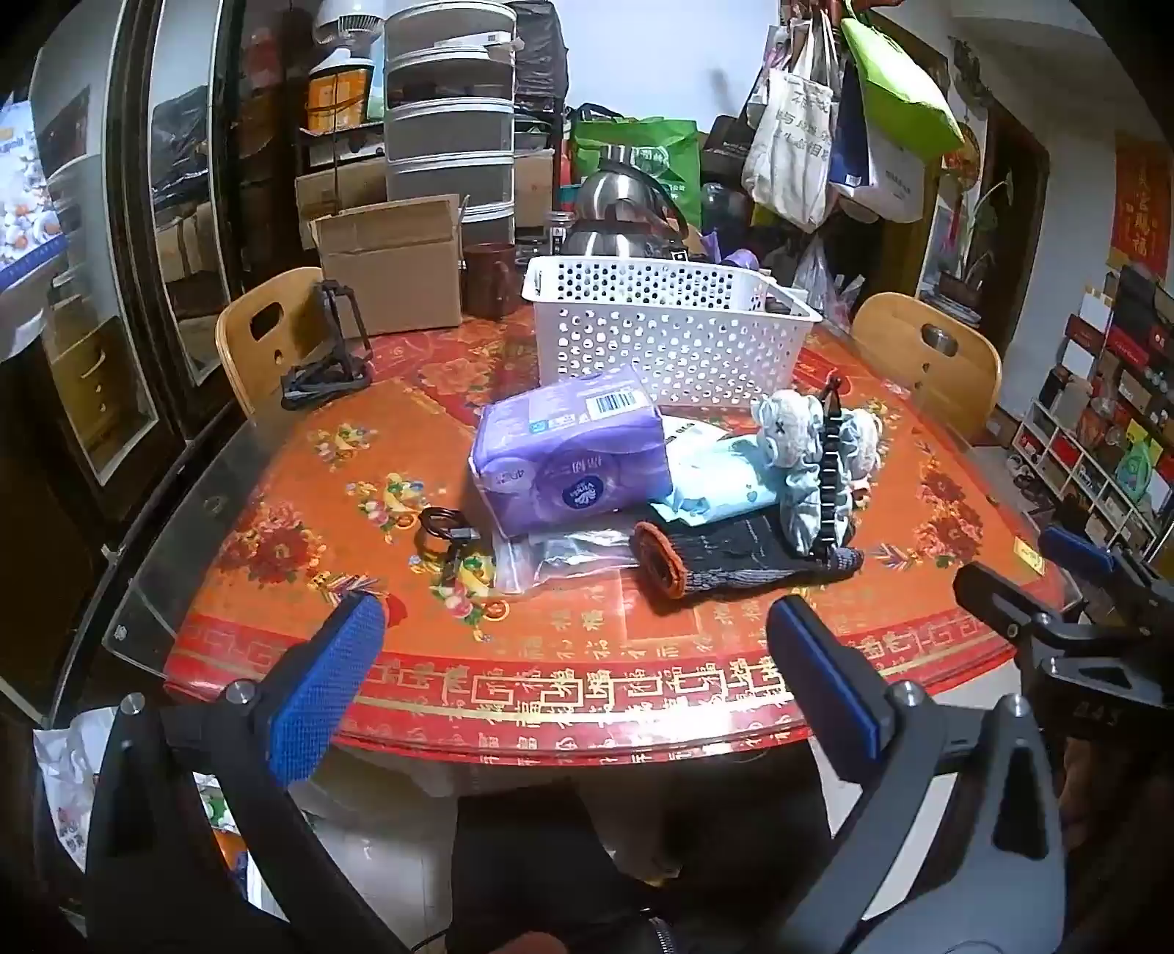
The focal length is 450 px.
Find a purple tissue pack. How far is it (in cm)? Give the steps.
Location: (577, 448)
Opposite edges: (474, 479), (661, 425)
Size in the image = sqrt((661 - 474)^2 + (479 - 425)^2) = 195 px
True size ≈ 11.9 cm
Distance = focal length * true size / size in the image = 450 * 11.9 / 195 = 27.5 cm
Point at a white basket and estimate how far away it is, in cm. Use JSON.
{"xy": [698, 332], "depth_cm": 39.8}
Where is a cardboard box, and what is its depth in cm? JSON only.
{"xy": [397, 253], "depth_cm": 55.9}
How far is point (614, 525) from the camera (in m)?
0.306
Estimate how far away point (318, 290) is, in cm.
42.4
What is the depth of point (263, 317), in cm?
62.3
